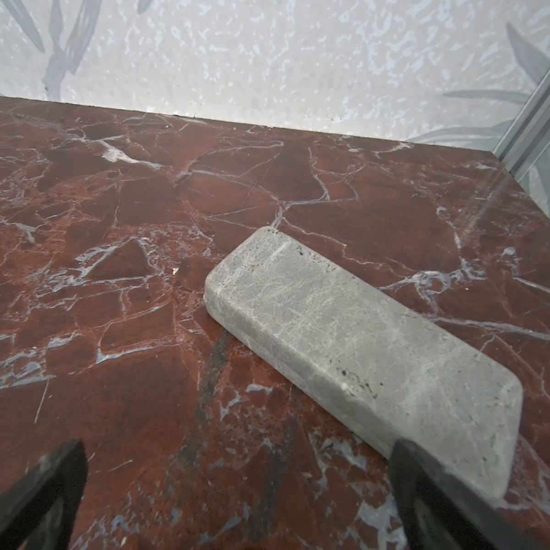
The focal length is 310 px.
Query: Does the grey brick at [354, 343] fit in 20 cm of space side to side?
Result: yep
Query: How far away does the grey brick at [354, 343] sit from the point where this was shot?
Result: ~15.9 cm
